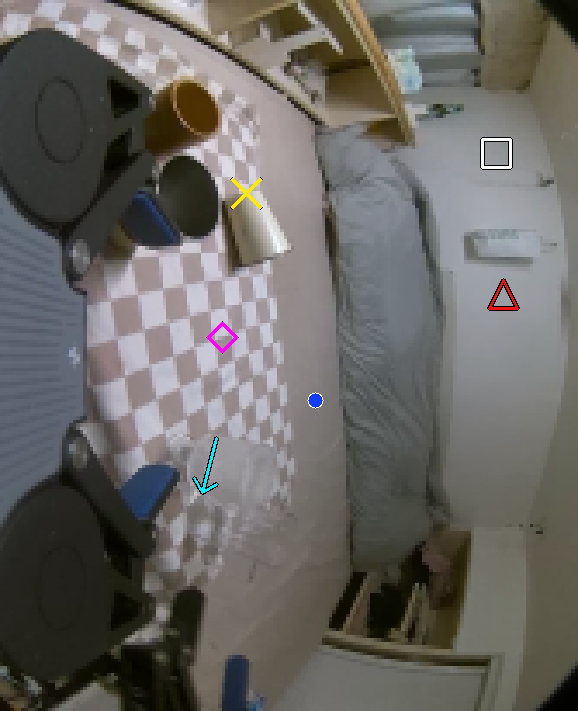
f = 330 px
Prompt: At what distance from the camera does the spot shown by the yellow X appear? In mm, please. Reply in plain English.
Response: It's roughly 434mm from the lens.

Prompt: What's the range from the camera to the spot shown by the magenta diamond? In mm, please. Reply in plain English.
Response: Somewhere near 470mm.

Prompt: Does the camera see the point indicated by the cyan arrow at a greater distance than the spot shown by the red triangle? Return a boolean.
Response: False

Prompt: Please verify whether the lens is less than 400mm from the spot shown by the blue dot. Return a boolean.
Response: False

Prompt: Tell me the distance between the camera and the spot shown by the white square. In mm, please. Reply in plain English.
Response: Roughly 916mm.

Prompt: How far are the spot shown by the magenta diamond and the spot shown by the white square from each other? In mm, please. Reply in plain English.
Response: About 1436mm.

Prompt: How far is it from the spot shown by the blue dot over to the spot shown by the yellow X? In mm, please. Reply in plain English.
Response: Roughly 676mm.

